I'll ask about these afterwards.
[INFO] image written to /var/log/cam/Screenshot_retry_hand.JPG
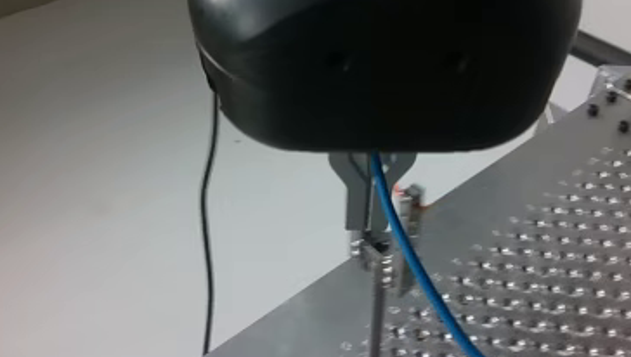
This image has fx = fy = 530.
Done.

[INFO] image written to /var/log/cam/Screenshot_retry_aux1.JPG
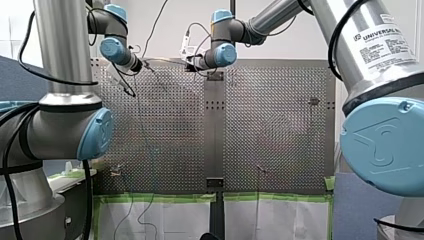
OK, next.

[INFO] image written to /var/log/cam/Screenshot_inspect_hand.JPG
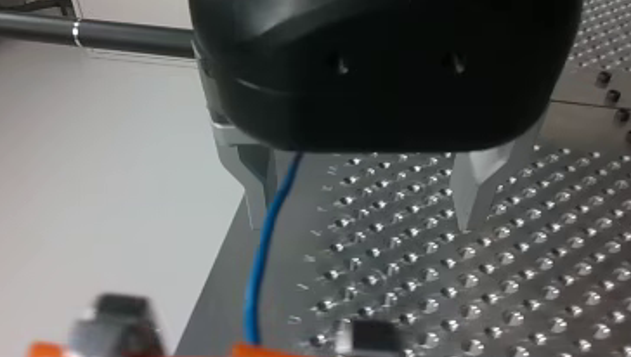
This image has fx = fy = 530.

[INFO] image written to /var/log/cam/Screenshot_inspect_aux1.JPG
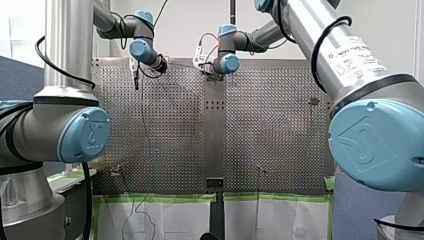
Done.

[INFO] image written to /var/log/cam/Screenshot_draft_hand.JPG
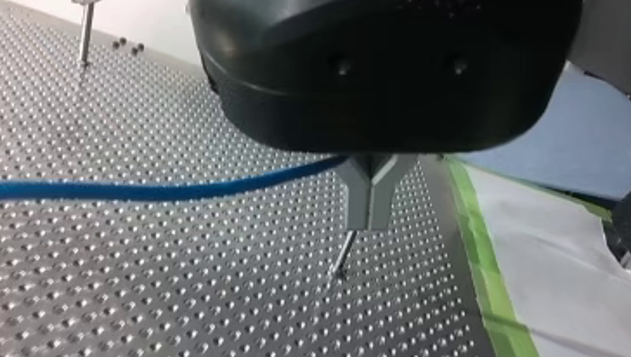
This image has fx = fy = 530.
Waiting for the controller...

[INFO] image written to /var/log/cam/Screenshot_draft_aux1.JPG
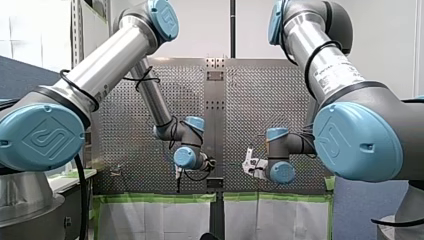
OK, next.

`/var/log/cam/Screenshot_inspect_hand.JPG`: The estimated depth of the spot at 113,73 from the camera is 1.85 m.
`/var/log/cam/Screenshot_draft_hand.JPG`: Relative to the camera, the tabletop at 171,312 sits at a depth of 0.39 m.
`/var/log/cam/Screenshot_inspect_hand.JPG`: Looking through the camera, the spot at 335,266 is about 0.28 m away.
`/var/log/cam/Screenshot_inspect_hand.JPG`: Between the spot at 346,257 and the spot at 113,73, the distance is 1.76 m.
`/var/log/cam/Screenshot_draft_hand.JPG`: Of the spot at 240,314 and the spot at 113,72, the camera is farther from the spot at 113,72.
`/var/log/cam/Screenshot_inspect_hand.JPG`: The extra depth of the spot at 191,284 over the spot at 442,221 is 0.82 m.
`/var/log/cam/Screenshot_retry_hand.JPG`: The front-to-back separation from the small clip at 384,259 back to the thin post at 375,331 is 0.05 m.
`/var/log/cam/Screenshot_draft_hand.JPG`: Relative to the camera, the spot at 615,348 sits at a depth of 0.55 m.
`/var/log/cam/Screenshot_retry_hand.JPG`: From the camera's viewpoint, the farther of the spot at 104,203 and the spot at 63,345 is the spot at 104,203.
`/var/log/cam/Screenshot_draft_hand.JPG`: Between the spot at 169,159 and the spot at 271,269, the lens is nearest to the spot at 271,269.
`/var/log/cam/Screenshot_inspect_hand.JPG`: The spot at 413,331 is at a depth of 0.24 m.
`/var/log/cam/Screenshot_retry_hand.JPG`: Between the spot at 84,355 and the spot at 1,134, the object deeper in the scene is the spot at 1,134.
